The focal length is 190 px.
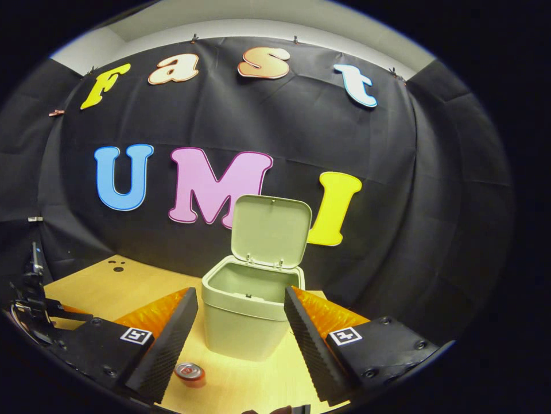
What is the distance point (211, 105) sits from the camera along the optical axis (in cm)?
52.4

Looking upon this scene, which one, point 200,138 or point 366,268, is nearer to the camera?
point 200,138

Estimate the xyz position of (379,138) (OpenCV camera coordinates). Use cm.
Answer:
(41.7, -29.5, 58.8)

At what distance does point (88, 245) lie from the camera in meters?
0.558

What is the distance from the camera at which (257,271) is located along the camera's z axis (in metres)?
0.474

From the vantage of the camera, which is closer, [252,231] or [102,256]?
[252,231]

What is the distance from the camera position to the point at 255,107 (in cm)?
54.4

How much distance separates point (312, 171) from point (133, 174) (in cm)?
64.5

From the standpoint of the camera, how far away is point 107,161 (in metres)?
0.479

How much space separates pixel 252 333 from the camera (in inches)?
10.81

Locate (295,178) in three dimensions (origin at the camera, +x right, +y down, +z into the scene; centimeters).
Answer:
(6.7, -10.5, 60.1)

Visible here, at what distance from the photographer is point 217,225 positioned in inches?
24.72

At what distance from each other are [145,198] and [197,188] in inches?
8.82

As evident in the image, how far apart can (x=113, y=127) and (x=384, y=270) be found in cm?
131.7

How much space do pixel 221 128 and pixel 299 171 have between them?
30.4 cm

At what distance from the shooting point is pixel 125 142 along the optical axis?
48.2 centimetres

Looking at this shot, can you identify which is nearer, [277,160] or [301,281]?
[301,281]

